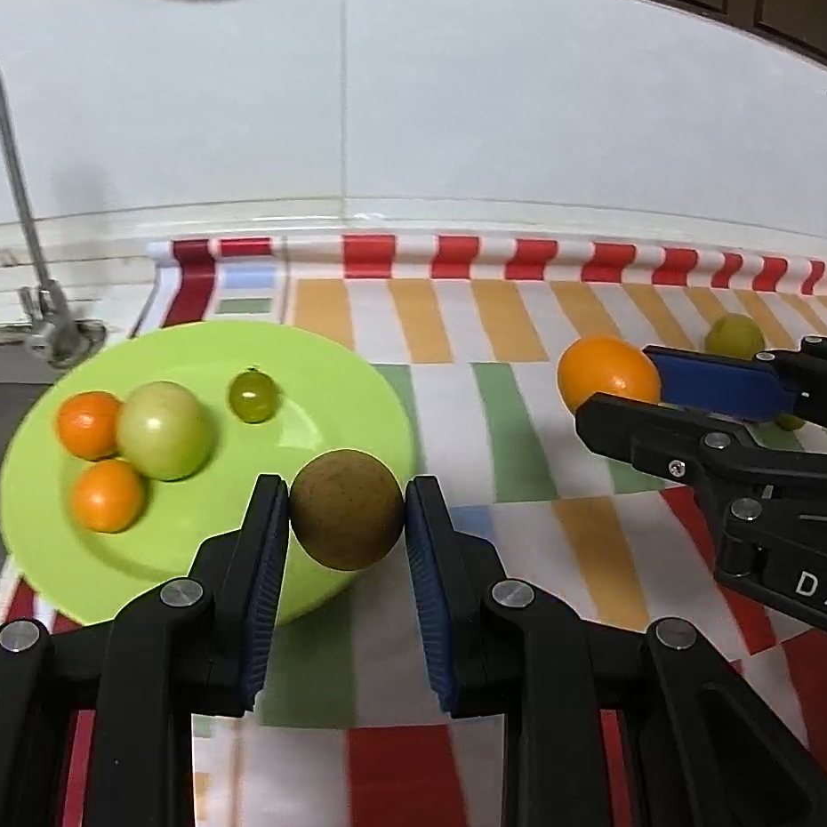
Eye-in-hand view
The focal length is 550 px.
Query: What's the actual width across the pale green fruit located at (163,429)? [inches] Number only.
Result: 2.0
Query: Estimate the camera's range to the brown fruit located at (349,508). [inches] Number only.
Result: 4.5
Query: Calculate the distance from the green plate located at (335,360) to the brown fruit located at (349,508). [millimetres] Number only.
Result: 213
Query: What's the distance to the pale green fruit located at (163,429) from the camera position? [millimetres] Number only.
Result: 248
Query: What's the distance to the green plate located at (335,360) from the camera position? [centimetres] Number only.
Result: 32.5
